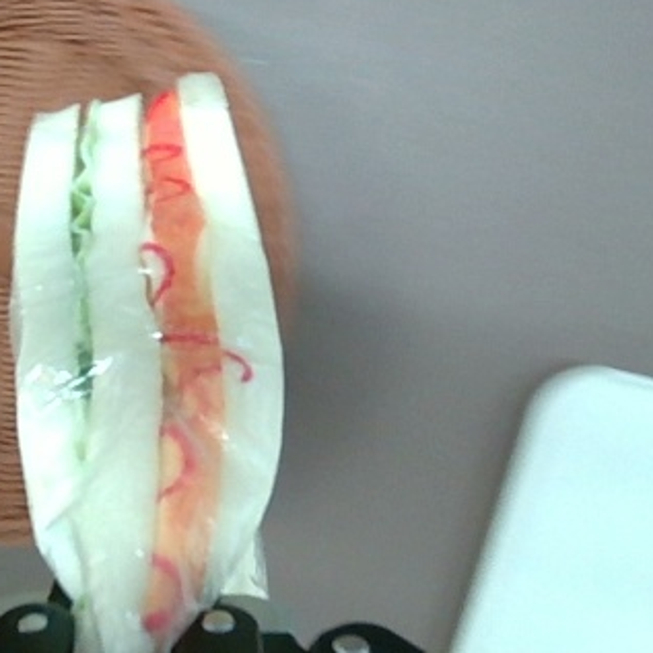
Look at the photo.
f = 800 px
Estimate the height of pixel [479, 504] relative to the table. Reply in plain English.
Its height is 0.000m.

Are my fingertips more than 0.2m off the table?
Yep

